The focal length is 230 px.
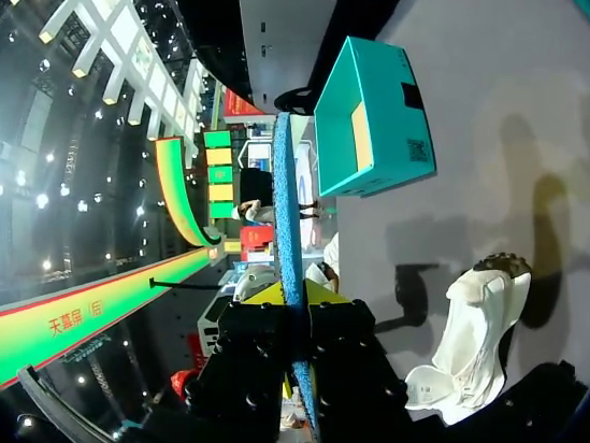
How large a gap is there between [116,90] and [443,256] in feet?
22.855

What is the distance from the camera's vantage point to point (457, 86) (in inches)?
10.07

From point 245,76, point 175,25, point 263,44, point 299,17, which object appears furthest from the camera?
point 175,25

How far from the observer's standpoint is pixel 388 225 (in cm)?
55.5

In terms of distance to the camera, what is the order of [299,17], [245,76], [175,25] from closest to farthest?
1. [299,17]
2. [245,76]
3. [175,25]

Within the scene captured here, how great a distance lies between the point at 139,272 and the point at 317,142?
23.111 ft

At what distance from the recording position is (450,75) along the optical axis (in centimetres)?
26.1

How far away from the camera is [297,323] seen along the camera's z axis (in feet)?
0.319

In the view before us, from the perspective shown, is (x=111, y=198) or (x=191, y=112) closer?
(x=111, y=198)

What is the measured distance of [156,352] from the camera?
576.7cm

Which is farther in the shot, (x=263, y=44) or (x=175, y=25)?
(x=175, y=25)

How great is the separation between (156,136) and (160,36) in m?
3.509

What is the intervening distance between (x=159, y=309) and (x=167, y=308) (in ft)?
0.911

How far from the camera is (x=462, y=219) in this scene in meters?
0.300

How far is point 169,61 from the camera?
5.484 m

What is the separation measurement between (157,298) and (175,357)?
2.207 m

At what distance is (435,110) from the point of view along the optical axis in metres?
0.327

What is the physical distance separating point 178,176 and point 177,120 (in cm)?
208.1

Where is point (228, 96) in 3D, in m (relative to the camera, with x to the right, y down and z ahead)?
(-1.932, -3.538, 5.618)

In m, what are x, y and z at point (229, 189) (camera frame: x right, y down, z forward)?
(-2.109, -0.997, 7.073)

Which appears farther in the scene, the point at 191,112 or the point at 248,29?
the point at 191,112

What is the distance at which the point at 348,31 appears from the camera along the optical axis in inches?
61.43

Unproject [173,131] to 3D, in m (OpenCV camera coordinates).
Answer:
(-4.226, -3.000, 6.635)
